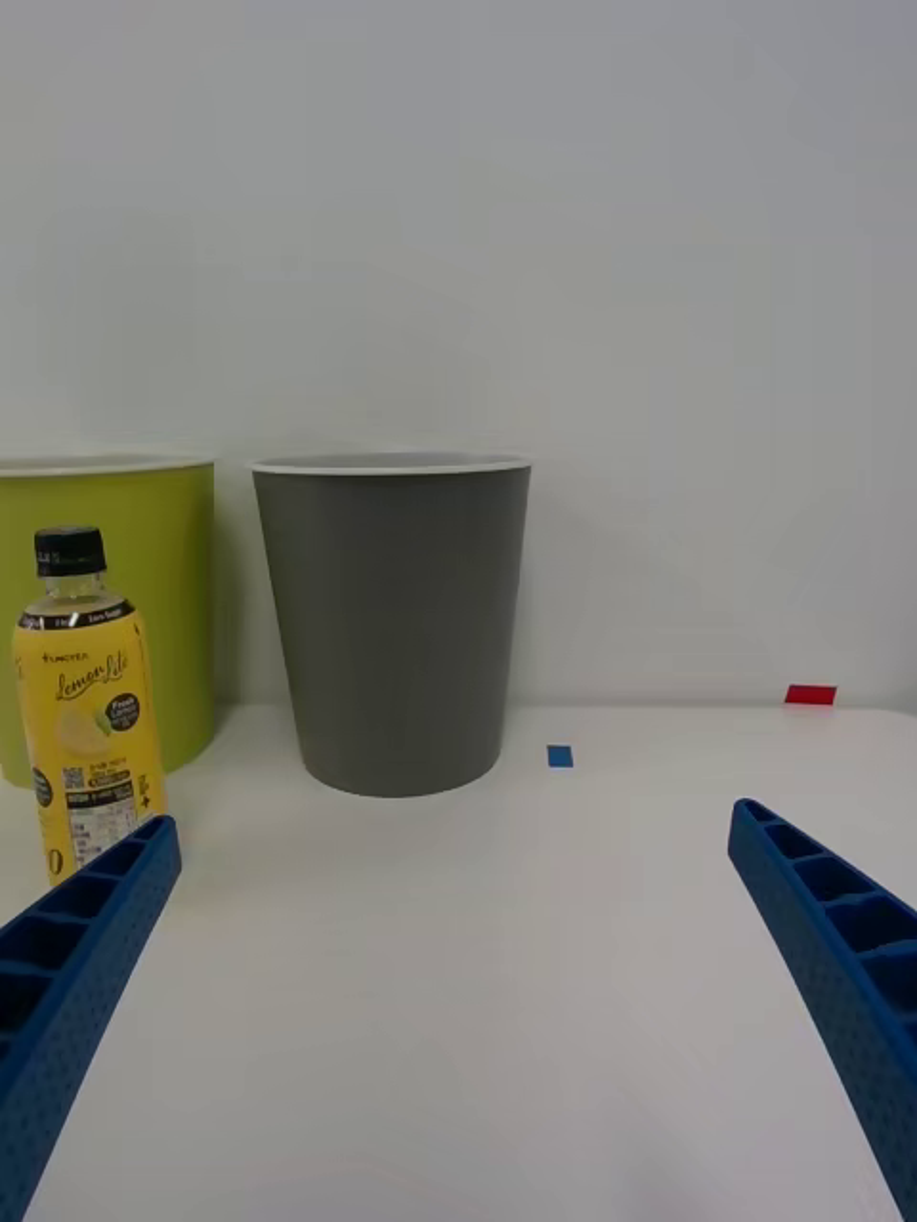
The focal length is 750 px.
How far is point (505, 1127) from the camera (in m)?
0.285
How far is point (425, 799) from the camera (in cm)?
53.0
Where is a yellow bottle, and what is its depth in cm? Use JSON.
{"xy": [85, 736], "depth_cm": 36.9}
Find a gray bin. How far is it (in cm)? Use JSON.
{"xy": [394, 632], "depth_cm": 48.9}
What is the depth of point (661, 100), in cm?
54.9
